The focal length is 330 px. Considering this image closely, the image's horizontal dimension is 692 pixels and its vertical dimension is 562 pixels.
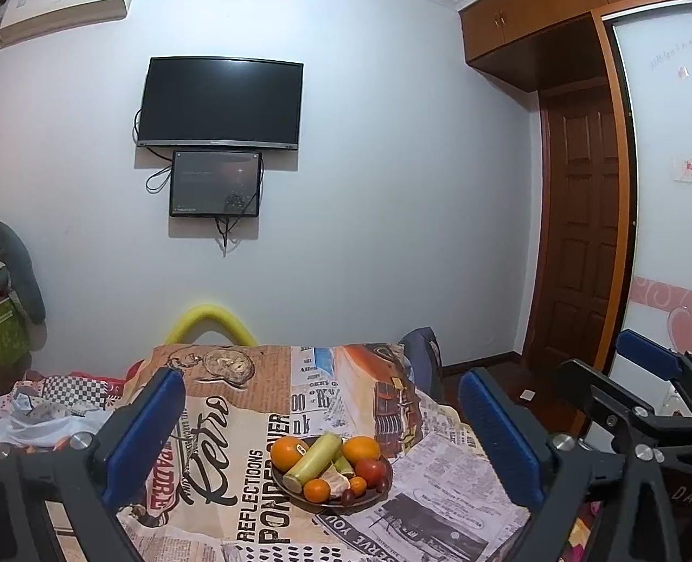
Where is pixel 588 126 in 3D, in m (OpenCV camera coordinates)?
(1.582, -0.973, 1.554)

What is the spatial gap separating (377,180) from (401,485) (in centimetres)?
144.9

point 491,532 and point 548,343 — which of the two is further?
point 548,343

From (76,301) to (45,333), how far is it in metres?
0.283

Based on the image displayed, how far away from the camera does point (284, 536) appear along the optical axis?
1.115 feet

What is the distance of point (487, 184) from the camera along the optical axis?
1922mm

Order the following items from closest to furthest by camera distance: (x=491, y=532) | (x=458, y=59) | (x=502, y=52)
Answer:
(x=491, y=532) → (x=502, y=52) → (x=458, y=59)

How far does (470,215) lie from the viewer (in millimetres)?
1906

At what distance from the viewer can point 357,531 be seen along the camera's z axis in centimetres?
36.1

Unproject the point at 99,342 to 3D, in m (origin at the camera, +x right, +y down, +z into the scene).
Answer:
(-1.177, 0.304, 1.264)

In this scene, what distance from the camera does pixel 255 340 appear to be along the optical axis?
5.138 ft

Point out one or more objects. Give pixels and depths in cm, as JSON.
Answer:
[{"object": "small tangerine", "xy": [316, 489], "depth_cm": 38.9}, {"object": "red apple", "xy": [372, 470], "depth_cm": 44.9}, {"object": "long pale green fruit", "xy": [315, 460], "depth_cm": 43.9}, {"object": "desk", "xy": [224, 549], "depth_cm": 29.9}]

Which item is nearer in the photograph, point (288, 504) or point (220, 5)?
point (288, 504)

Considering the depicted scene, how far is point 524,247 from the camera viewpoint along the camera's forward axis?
2154mm

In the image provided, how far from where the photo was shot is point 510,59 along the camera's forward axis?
4.973 feet

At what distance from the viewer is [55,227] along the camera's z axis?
1090mm

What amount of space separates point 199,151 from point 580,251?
2.219 m

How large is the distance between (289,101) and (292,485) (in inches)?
57.37
